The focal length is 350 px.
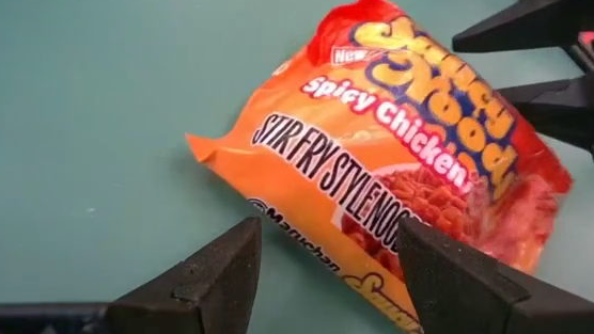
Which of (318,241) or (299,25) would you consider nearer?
(318,241)

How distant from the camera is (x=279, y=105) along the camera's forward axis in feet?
0.364

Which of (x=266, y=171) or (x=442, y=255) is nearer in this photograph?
(x=442, y=255)

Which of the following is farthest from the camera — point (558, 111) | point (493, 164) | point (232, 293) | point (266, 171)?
point (558, 111)

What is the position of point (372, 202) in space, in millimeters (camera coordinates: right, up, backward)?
(23, -11, -104)

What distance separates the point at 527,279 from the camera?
0.065 metres

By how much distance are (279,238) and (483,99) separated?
89mm

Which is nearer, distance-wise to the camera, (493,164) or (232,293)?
(232,293)

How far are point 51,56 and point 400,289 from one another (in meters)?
0.128

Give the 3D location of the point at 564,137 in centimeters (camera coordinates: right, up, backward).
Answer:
(14.1, 1.6, -18.0)

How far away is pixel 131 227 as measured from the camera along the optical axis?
0.094 m

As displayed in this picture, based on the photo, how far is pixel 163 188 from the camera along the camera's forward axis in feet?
0.338

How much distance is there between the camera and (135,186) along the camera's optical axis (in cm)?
9.9

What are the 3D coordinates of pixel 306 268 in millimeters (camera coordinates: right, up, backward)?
(3, -34, -116)

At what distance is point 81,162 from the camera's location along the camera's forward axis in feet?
0.310

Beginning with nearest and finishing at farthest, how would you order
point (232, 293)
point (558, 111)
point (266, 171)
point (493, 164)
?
point (232, 293), point (266, 171), point (493, 164), point (558, 111)

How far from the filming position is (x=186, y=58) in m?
0.130

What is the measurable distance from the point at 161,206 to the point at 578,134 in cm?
20.1

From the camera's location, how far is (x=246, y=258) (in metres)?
0.086

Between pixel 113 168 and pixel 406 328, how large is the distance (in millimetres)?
104

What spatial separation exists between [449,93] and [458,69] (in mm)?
12

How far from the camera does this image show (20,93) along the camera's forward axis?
0.094m

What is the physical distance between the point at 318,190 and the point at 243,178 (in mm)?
23
